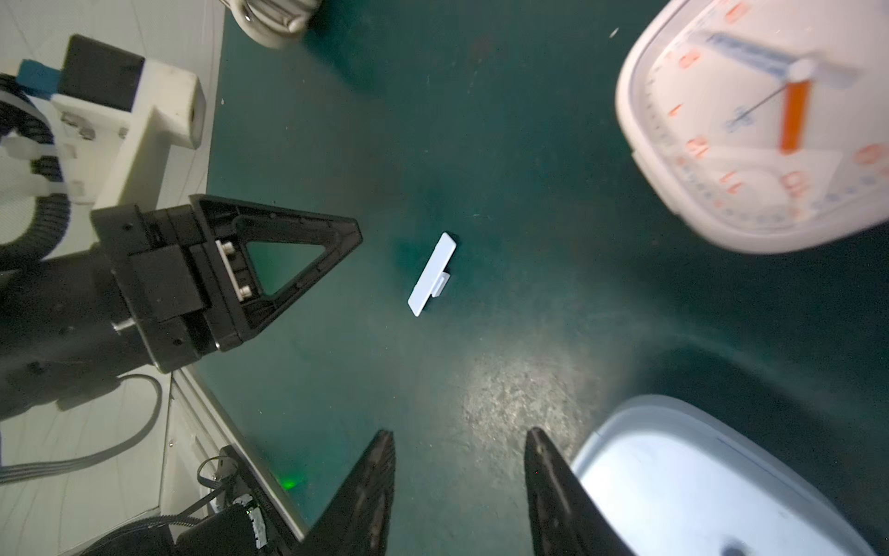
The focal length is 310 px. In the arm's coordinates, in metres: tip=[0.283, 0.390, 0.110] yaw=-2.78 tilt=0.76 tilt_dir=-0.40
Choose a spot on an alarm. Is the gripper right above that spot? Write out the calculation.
Alarm: pixel (696, 481)
Going straight down, the gripper lands at: (551, 375)
Error right in the image ~ 0.062 m
Error up in the image ~ -0.017 m
Image right, in the arm's axes = (cos(yaw), sin(yaw)) = (cos(-2.78), sin(-2.78)) = (-0.935, -0.354)
Image up, in the arm's axes = (-sin(yaw), cos(yaw)) = (0.354, -0.935)
Move = error right * image right + error up * image up = 0.062 * (-0.935, -0.354) + (-0.017) * (0.354, -0.935) = (-0.064, -0.006) m
Goal = tip + move = (0.283, 0.390) + (-0.064, -0.006) = (0.219, 0.384) m
Distance to move = sqrt((-0.064)**2 + (-0.006)**2) = 0.064 m
Lined up (within 0.02 m)? 0.064 >= 0.02, so no
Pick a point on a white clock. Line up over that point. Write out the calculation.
White clock: pixel (770, 121)
Going straight down, the gripper lands at: (551, 375)
Error right in the image ~ 0.083 m
Error up in the image ~ 0.097 m
Image right, in the arm's axes = (cos(yaw), sin(yaw)) = (cos(-2.78), sin(-2.78)) = (-0.935, -0.354)
Image up, in the arm's axes = (-sin(yaw), cos(yaw)) = (0.354, -0.935)
Move = error right * image right + error up * image up = 0.083 * (-0.935, -0.354) + 0.097 * (0.354, -0.935) = (-0.043, -0.120) m
Goal = tip + move = (0.283, 0.390) + (-0.043, -0.120) = (0.240, 0.270) m
Distance to move = sqrt((-0.043)**2 + (-0.120)**2) = 0.127 m
Lined up to begin with (within 0.02 m)? 0.127 >= 0.02, so no
